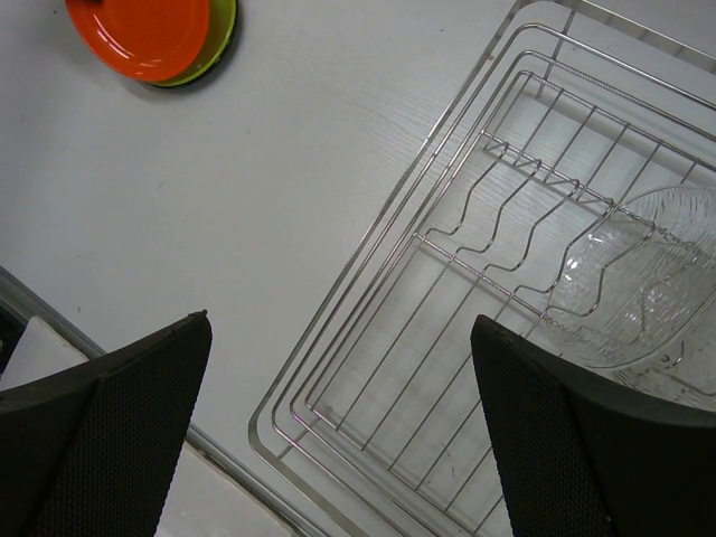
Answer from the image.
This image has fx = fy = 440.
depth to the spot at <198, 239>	48 centimetres
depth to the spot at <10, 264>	55 centimetres
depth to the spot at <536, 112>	40 centimetres
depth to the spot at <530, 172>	40 centimetres
